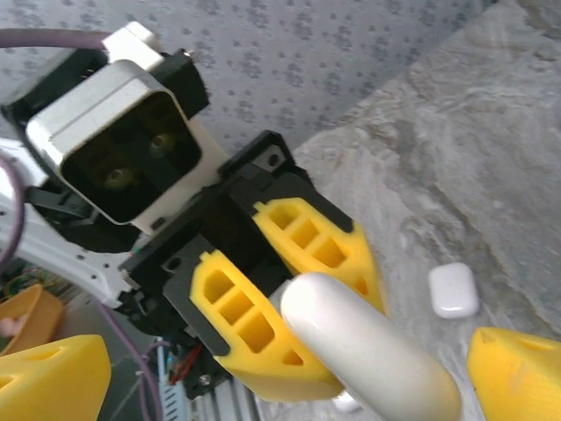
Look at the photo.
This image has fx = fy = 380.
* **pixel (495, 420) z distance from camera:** 8.4 cm
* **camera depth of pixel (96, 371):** 9.0 cm
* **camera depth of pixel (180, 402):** 49.7 cm
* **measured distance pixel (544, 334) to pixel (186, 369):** 41.5 cm
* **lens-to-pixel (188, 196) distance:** 17.3 cm
